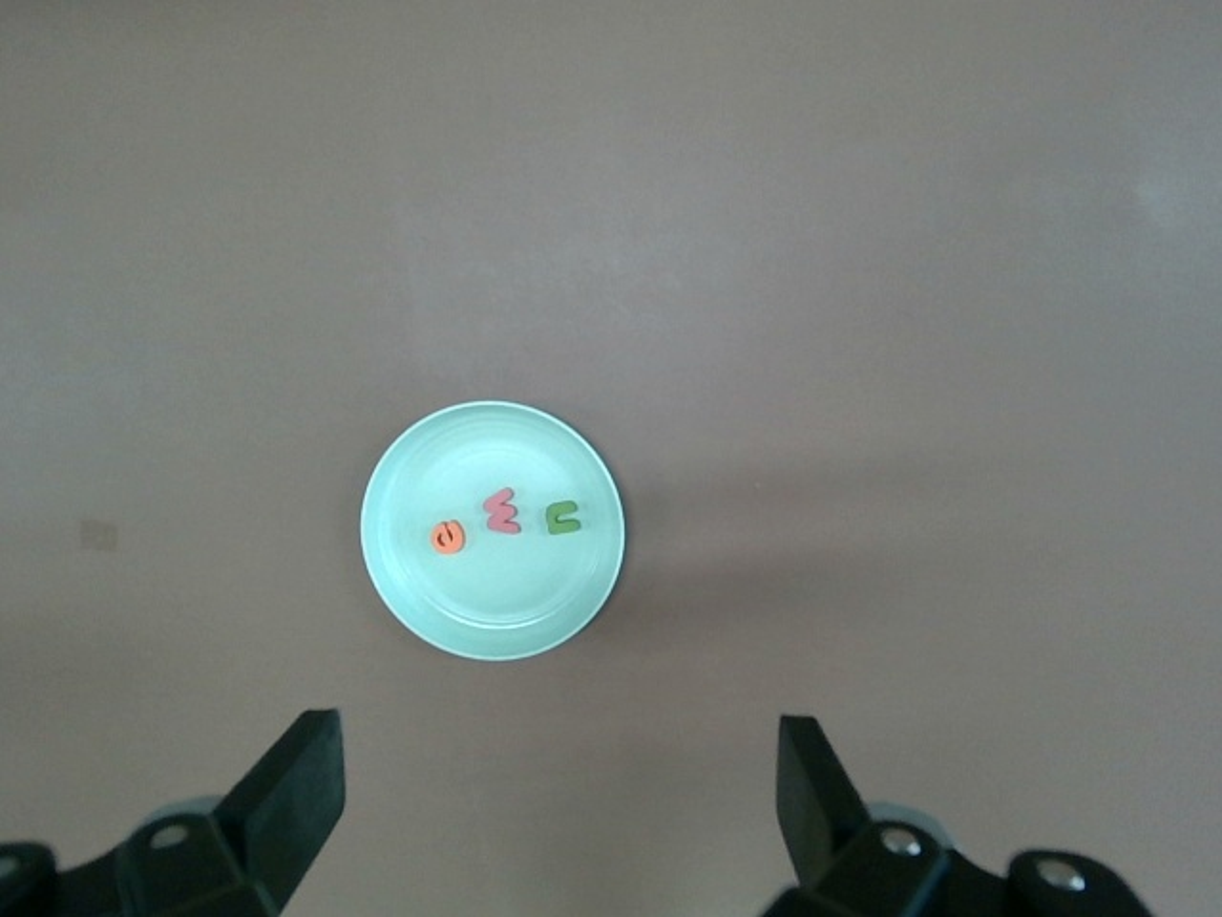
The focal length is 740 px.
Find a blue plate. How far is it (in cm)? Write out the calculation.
Position in the image: (489, 514)
Endpoints: (361, 531), (623, 531)
Apparent size = 623 - 361 = 262 px
True size ~ 19.7 cm
Distance from the camera = focal length * true size / apparent size = 740 * 19.7 / 262 = 55.6 cm
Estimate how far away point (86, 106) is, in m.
0.547
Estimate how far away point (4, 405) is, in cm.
57.8
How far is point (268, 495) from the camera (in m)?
0.580
